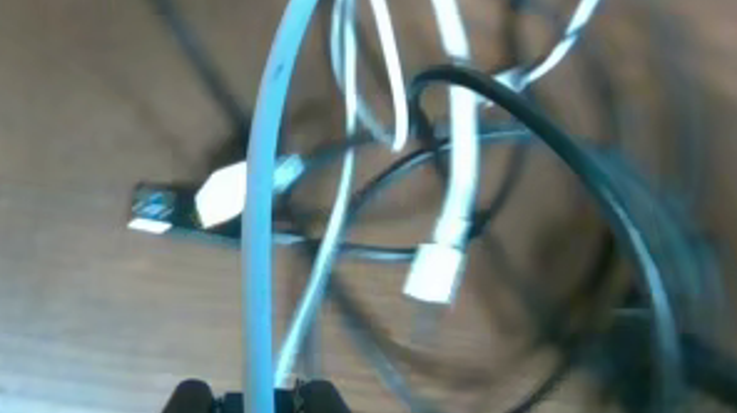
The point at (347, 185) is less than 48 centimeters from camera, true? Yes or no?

yes

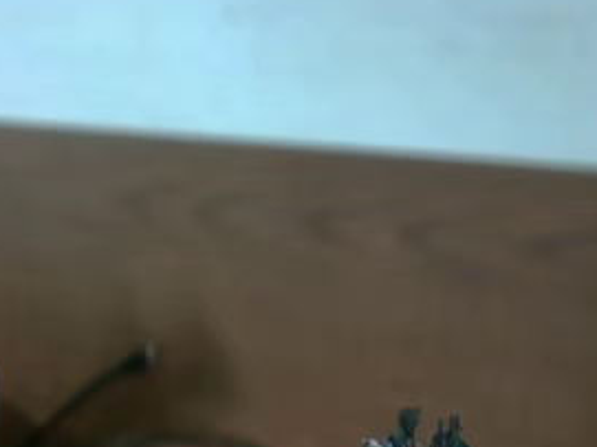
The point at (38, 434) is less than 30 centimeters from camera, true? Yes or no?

no

